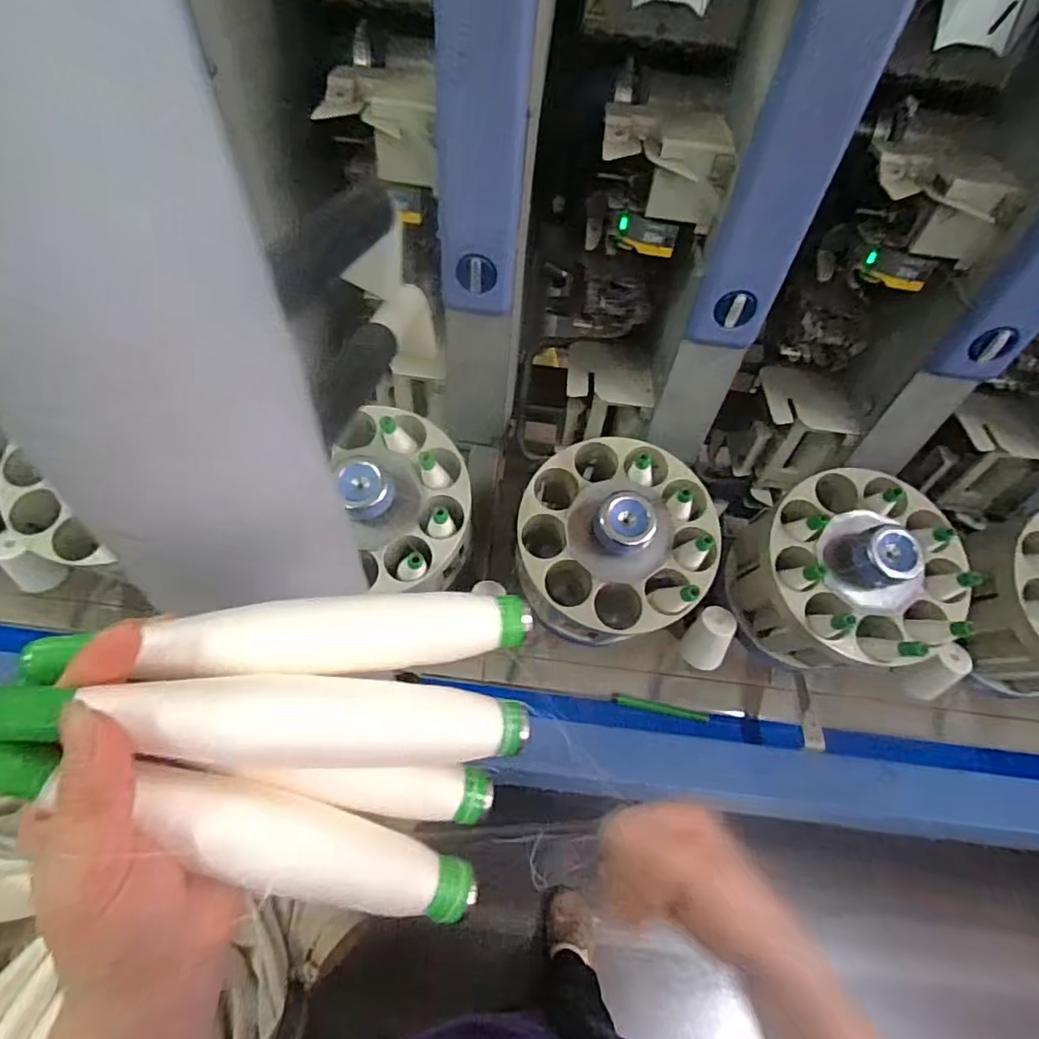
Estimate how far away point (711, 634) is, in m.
0.766
